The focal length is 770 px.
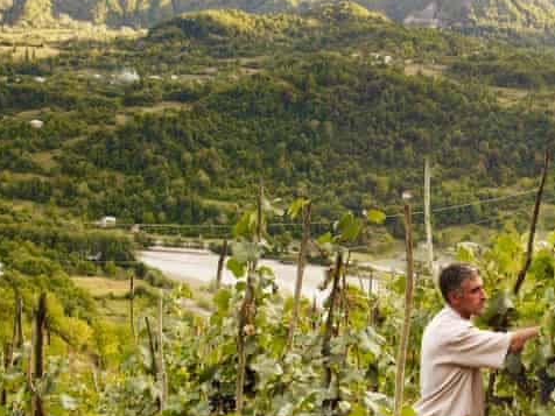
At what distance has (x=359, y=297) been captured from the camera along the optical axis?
3.99 metres

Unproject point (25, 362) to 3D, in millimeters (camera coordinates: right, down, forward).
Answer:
(-1332, 825, 4137)

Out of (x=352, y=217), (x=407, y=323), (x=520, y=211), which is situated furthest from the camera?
(x=520, y=211)

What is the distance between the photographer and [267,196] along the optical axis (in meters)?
4.26

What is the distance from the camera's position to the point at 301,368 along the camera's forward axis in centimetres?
407

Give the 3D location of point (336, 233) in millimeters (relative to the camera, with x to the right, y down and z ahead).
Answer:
(281, 123, 3638)

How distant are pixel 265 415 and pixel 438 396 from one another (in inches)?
37.8

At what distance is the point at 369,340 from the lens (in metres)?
3.58

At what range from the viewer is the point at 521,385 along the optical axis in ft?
14.6

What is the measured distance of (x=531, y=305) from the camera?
4.41m

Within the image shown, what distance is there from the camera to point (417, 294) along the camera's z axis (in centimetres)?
743

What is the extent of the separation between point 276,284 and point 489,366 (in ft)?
4.42

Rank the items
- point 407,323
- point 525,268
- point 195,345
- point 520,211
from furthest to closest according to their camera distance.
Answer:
point 520,211 → point 195,345 → point 525,268 → point 407,323

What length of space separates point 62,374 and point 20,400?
0.23 m

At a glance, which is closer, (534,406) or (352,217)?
(352,217)

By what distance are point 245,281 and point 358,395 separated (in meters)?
1.03

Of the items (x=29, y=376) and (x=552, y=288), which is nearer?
(x=29, y=376)

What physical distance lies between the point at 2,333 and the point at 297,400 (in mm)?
48520

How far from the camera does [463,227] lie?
75.4 m

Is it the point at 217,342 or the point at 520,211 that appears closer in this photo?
the point at 217,342

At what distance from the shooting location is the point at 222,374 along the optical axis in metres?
4.63

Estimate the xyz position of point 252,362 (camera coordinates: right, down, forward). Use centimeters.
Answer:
(-14, 89, 438)

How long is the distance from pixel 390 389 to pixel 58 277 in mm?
76163
